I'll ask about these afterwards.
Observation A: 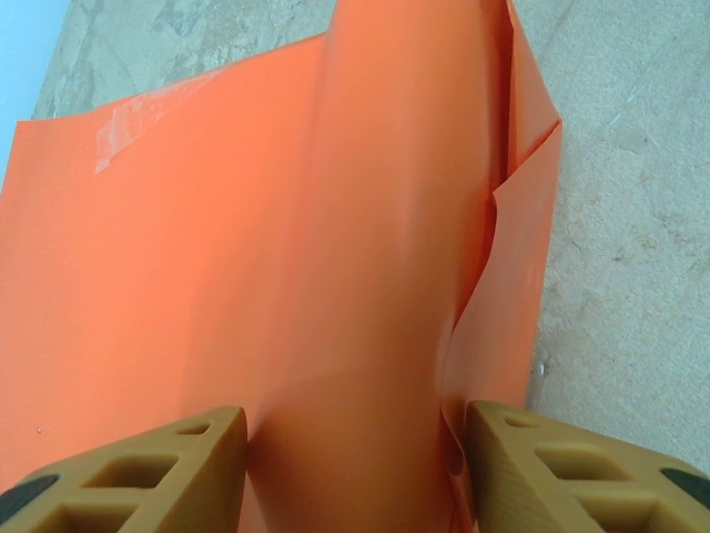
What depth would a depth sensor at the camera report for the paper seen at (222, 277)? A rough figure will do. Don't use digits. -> one hundred twelve millimetres
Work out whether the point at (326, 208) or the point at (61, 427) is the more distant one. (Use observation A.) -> the point at (61, 427)
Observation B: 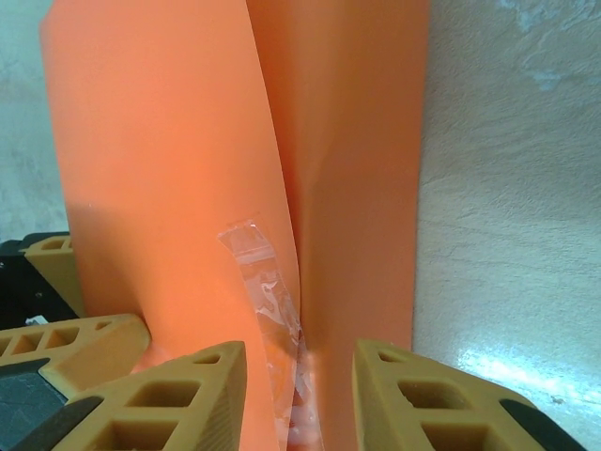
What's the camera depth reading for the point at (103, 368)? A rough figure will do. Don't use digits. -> one hundred forty-five millimetres
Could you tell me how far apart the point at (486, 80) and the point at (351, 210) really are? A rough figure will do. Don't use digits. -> sixty-seven millimetres
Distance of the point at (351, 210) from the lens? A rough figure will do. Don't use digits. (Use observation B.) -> ninety-seven millimetres
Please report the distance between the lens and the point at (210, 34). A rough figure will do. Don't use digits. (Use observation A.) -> two hundred sixty-one millimetres
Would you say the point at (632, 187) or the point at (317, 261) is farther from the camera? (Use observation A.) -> the point at (632, 187)
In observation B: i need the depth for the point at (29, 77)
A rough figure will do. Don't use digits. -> three hundred fifty-eight millimetres
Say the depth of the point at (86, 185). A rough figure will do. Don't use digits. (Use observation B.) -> one hundred fifty-nine millimetres
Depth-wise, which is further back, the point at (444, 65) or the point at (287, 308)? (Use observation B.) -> the point at (444, 65)
